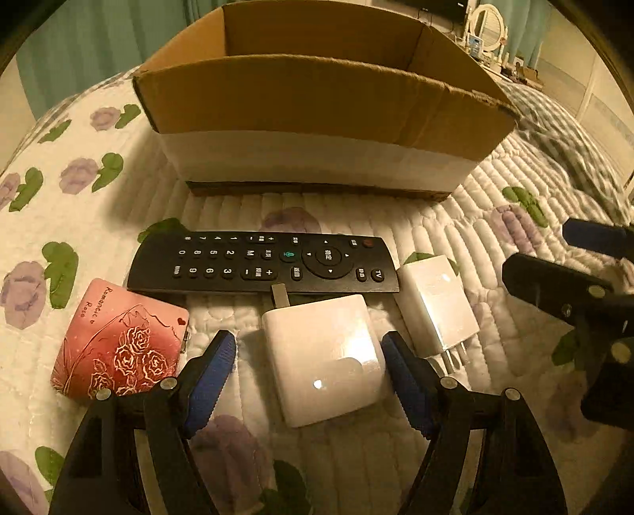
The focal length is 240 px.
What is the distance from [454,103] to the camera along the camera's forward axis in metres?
0.08

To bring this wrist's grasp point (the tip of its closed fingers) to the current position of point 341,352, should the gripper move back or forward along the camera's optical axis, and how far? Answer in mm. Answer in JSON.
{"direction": "back", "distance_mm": 33}

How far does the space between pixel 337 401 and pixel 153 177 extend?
0.21m

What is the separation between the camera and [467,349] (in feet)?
0.39

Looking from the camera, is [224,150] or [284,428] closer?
[284,428]

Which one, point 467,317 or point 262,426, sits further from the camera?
point 467,317

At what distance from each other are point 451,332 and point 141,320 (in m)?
0.16

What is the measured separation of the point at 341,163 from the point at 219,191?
0.09 metres

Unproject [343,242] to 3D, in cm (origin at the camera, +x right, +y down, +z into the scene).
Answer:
(2.0, -1.6, 13.7)

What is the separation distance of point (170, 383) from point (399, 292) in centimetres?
12.0

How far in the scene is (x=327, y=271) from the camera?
0.12 meters

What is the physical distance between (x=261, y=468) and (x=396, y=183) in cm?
18.2

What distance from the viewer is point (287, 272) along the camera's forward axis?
0.12m

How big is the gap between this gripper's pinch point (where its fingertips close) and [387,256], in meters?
0.06

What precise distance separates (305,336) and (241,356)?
0.04 meters

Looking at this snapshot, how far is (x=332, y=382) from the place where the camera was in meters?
0.09

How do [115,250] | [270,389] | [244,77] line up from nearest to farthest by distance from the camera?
[244,77] → [270,389] → [115,250]

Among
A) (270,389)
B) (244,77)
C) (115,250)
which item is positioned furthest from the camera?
(115,250)

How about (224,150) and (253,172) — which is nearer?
(224,150)

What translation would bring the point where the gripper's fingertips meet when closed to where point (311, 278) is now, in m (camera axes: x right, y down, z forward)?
(0.002, -0.031, -0.010)

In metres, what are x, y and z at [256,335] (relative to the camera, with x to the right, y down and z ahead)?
(-0.025, 0.032, 0.116)

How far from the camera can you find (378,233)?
157 mm

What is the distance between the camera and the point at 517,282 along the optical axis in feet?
0.23

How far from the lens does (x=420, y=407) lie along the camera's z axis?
7.0cm

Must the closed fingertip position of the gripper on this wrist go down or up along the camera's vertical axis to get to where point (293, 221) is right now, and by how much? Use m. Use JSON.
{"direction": "up", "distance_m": 0.066}

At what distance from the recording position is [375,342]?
10.2cm

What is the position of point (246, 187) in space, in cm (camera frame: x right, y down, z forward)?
(-4.3, -5.8, 15.9)
